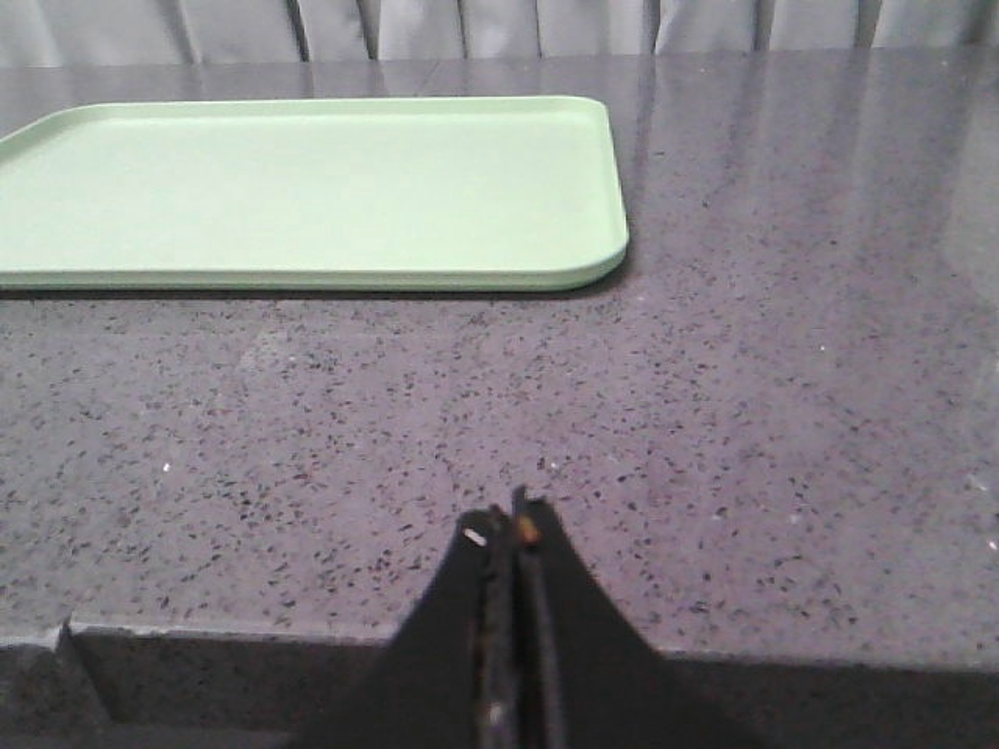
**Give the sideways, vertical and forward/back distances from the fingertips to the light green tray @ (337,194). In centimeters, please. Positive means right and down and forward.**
[-8.8, -0.8, 31.2]

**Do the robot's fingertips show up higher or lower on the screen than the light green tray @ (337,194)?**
lower

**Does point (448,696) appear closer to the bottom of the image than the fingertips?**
yes

